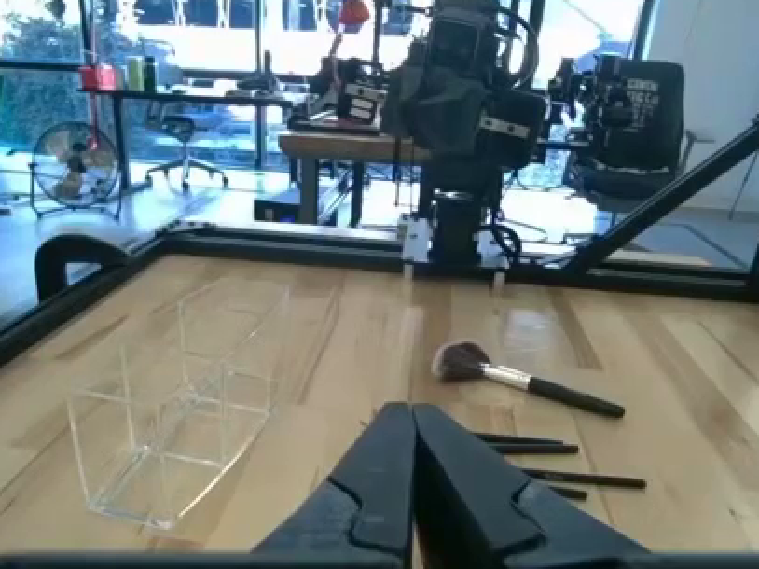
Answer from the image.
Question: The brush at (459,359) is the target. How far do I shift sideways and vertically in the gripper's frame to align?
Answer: right: 7.2 centimetres, down: 14.0 centimetres

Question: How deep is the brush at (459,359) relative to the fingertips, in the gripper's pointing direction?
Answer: 36.8 centimetres

